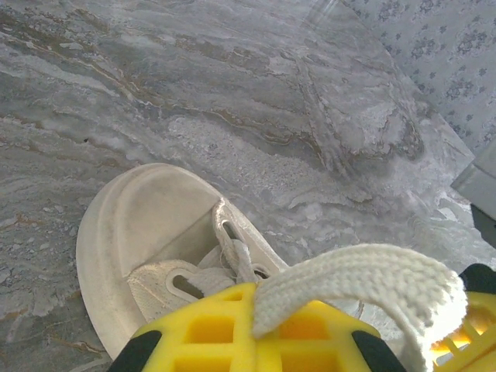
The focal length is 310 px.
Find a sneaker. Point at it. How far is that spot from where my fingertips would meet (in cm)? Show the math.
Where the fingertips would meet: at (256, 300), depth ~ 9.3 cm
Sneaker: at (164, 243), depth ~ 15.0 cm
Ahead = object depth - fingertip depth = 15.0 - 9.3 = 5.7 cm
Right of the fingertips ~ -4.4 cm
Down from the fingertips ~ -0.7 cm
Total distance = sqrt(ahead**2 + right**2 + down**2) = sqrt(5.7**2 + (-4.4)**2 + (-0.7)**2) = 7.2 cm
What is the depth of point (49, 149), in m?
0.196
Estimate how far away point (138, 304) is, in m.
0.138
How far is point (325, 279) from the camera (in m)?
0.061
